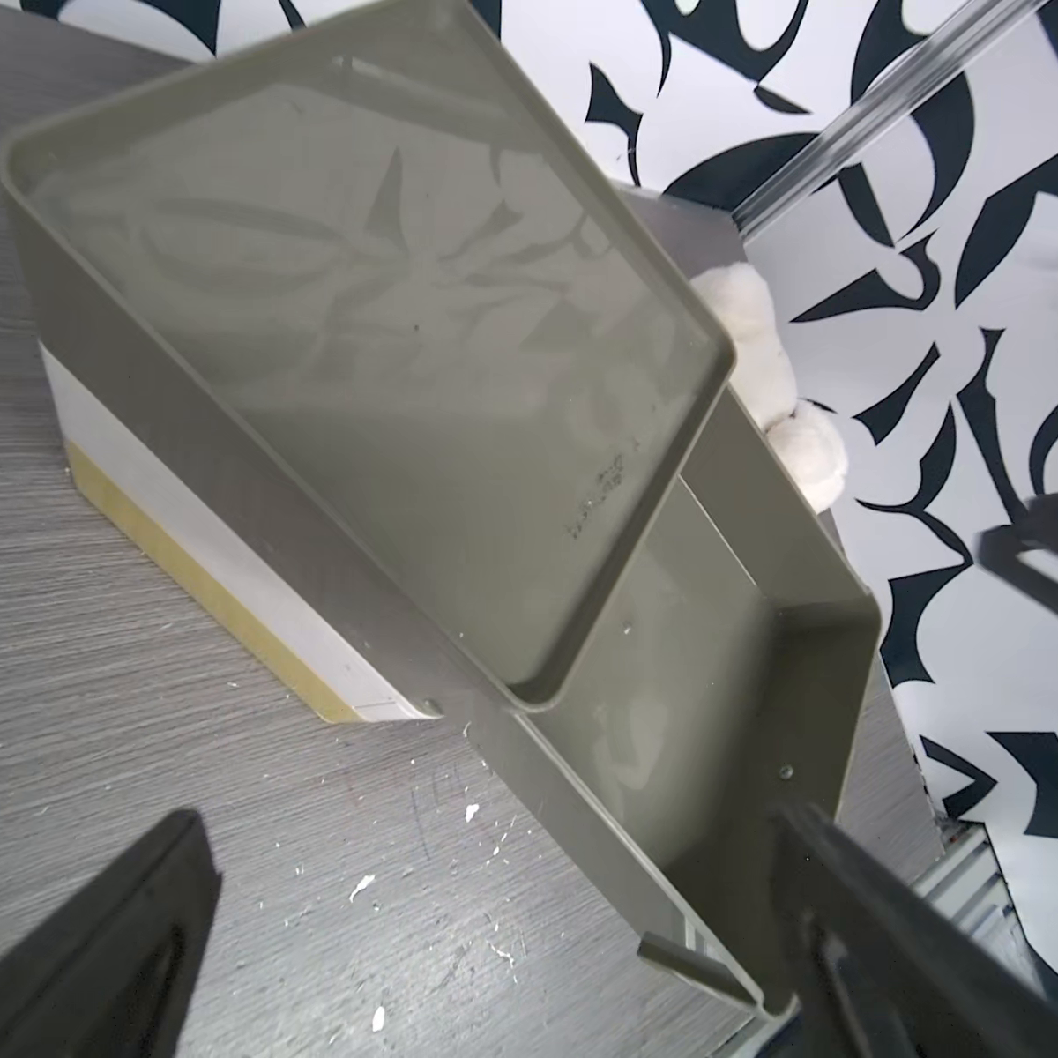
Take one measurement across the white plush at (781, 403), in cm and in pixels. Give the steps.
Real size ≈ 21.7 cm
Opposite edges: (715, 269), (831, 503)
Size in the image = sqrt((831 - 715)^2 + (503 - 269)^2) = 261 px
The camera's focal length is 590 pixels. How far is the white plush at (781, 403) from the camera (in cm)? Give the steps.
Depth = focal length * real size / size in the image = 590 * 21.7 / 261 = 49.1 cm
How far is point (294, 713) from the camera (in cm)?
33.7
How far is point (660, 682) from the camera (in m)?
0.29
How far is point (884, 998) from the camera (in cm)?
7.3
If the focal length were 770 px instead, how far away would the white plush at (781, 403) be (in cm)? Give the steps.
Depth = focal length * real size / size in the image = 770 * 21.7 / 261 = 64.0 cm
